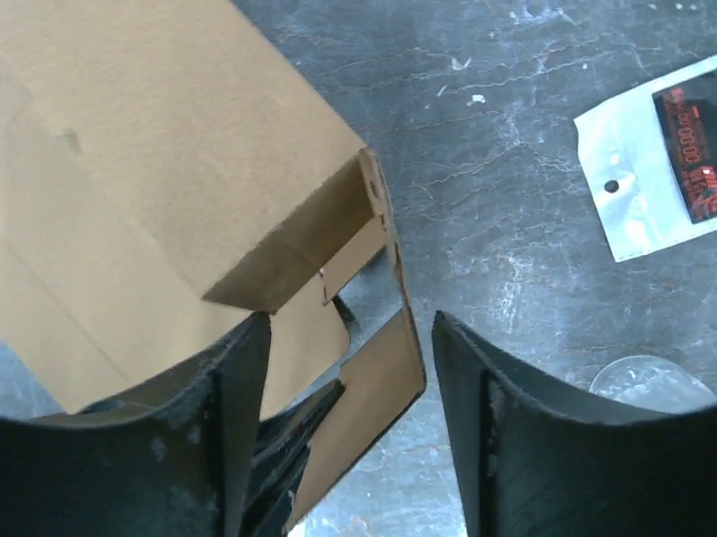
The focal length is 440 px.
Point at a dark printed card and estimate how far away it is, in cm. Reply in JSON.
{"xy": [686, 105], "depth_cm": 24.7}
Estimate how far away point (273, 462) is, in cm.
17.6
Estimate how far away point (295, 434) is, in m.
0.186
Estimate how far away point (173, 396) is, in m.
0.081
